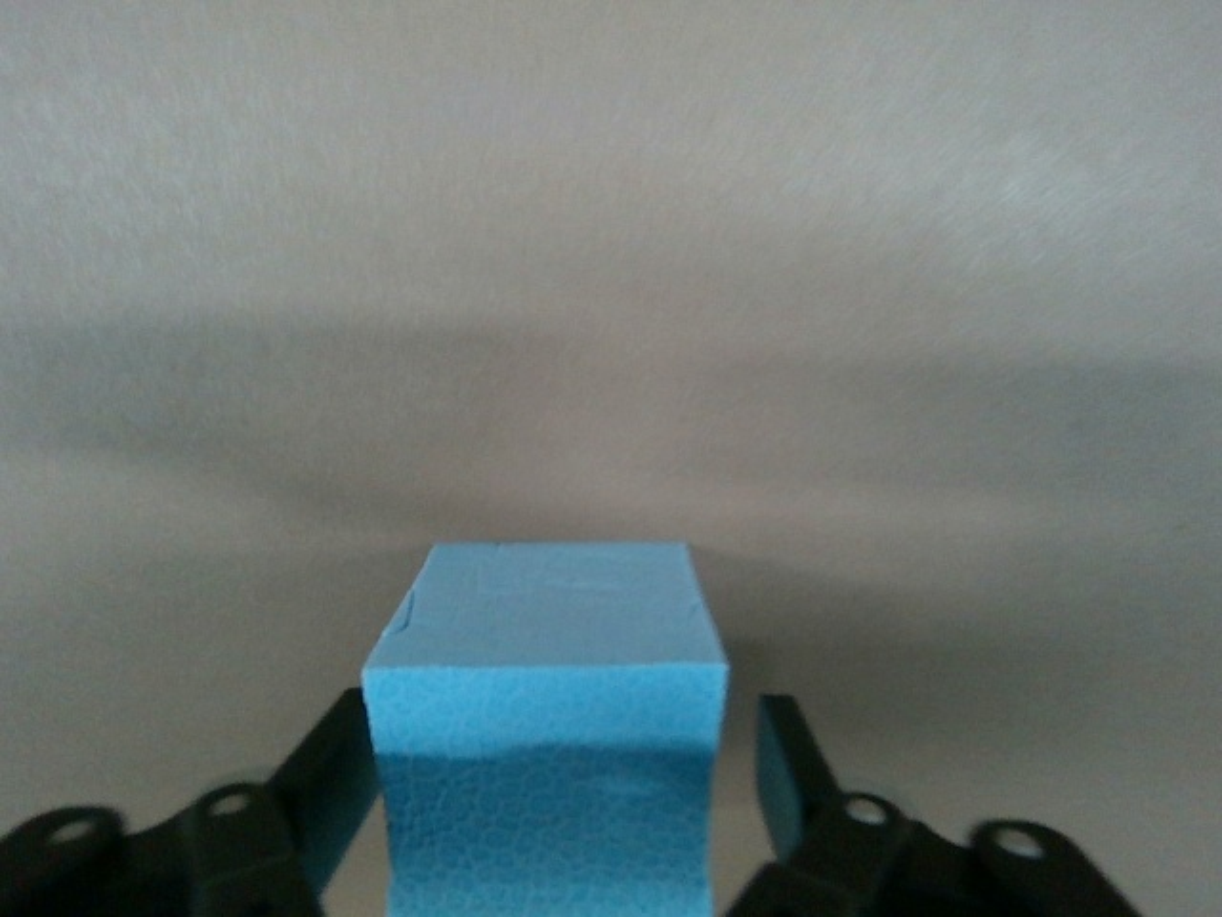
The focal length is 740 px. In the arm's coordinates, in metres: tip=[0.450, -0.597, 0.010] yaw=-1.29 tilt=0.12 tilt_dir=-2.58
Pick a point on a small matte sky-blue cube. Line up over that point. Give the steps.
Small matte sky-blue cube: pixel (548, 738)
Spot straight below the gripper: (570, 746)
Gap right in the picture ≈ -0.001 m
Gap up in the picture ≈ 0.026 m
Picture right, in the arm's axes = (cos(yaw), sin(yaw)) = (cos(-1.29), sin(-1.29)) = (0.277, -0.961)
Picture up, in the arm's axes = (-sin(yaw), cos(yaw)) = (0.961, 0.277)
Move = gap right · picture right + gap up · picture up = -0.001 · (0.277, -0.961) + 0.026 · (0.961, 0.277) = (0.025, 0.008) m
Target = tip + move = (0.450, -0.597) + (0.025, 0.008) = (0.475, -0.589) m
Distance to move = √(0.025² + 0.008²) = 0.026 m
Lined up before moving (within 0.02 m)? 0.026 ≥ 0.02, so no
